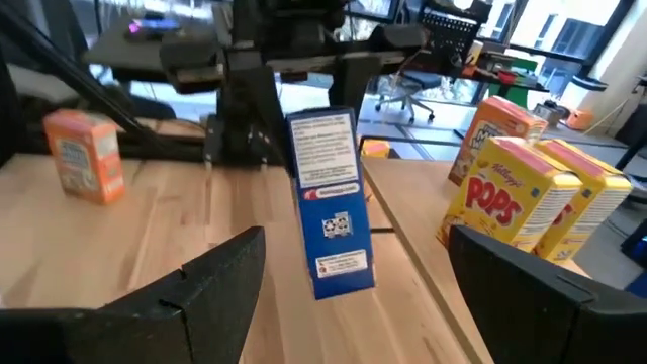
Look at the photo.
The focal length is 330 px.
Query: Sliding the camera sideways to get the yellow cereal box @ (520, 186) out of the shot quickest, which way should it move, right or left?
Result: left
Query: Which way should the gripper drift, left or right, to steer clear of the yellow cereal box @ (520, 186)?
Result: left
